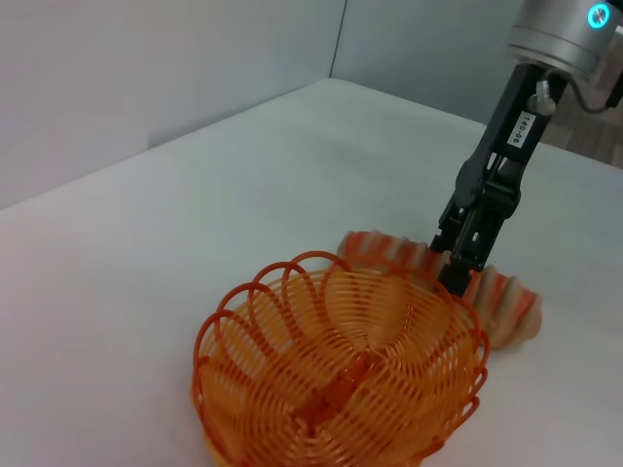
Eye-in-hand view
* **closest between the basket at [340, 380] and the pale wall at [145, 67]:** basket
* **real distance pixel [386, 320] to pixel [73, 65] (inches):** 10.9
* **the pale wall at [145, 67] ↔ the basket at [340, 380] distance (inches):** 12.2
* **the bread at [506, 302] / pixel [120, 424] distance (inches):** 9.1
